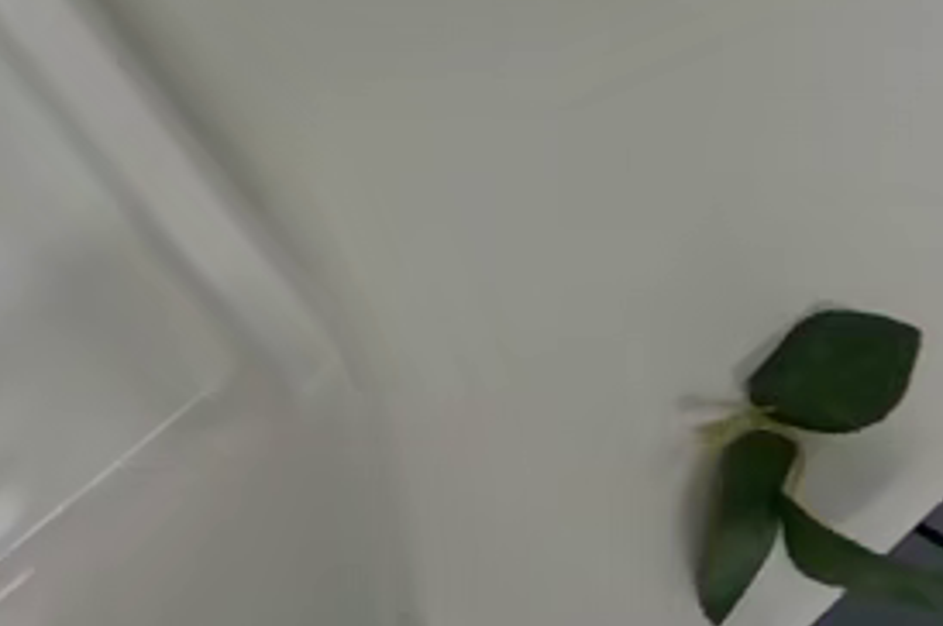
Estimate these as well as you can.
measured depth of the dark green leaf at pixel (831, 366): 36.0 cm
estimated width of the dark green leaf at pixel (831, 366): 3.8 cm
